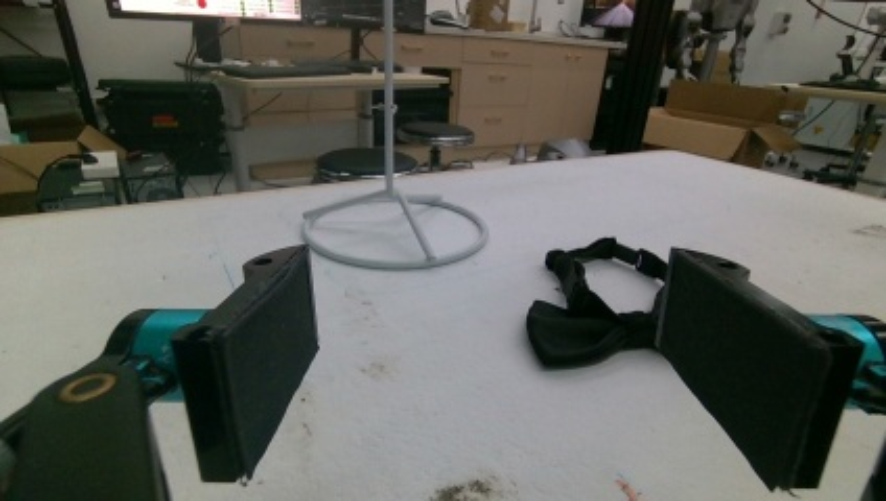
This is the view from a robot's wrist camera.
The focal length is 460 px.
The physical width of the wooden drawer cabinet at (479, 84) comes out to 250 millimetres.
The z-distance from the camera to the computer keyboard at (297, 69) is 1451 millimetres.
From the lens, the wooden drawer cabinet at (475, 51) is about 2827 millimetres away.
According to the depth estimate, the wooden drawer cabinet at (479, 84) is 2942 millimetres from the camera.
